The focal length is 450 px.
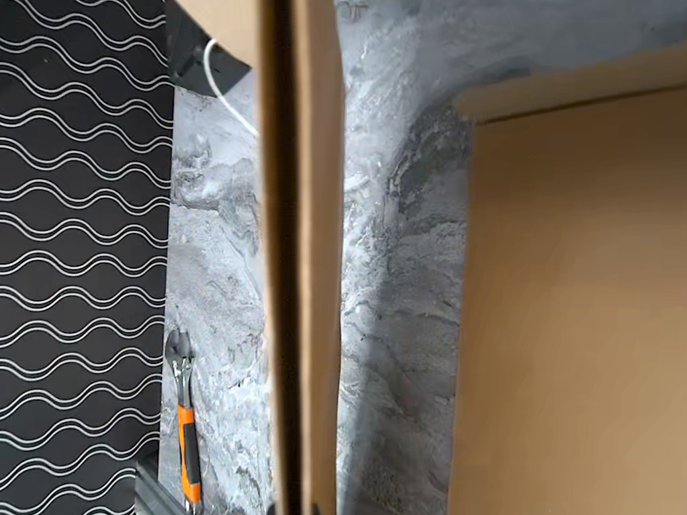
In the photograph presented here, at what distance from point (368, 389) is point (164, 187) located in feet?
1.522

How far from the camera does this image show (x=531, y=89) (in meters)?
0.245

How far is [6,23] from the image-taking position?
0.504 metres

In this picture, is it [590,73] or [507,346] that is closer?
[590,73]

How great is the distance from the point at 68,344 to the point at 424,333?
48.9 cm

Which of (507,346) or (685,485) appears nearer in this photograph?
(685,485)

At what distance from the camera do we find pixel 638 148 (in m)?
0.220

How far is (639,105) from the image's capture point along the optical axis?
0.221 metres

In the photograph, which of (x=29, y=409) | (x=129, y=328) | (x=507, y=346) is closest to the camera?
(x=507, y=346)

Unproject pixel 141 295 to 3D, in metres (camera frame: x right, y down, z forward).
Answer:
(-0.293, 0.052, 0.619)

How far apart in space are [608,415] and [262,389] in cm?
28.4

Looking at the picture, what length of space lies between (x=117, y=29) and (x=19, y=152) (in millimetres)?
207

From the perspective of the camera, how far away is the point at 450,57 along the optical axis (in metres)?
0.293

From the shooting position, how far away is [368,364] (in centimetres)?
32.4

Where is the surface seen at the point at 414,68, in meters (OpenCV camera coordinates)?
(0.045, -0.117, 0.311)

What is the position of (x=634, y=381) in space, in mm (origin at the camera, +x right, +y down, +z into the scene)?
(129, 53, 216)

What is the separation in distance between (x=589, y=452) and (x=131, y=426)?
589 mm

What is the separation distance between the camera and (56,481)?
21.35 inches

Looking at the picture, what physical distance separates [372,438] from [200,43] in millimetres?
349

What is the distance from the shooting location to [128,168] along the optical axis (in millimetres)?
606

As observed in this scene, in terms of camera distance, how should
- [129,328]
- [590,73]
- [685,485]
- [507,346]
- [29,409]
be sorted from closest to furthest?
[685,485], [590,73], [507,346], [29,409], [129,328]

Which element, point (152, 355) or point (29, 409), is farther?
point (152, 355)

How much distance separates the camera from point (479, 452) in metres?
0.263
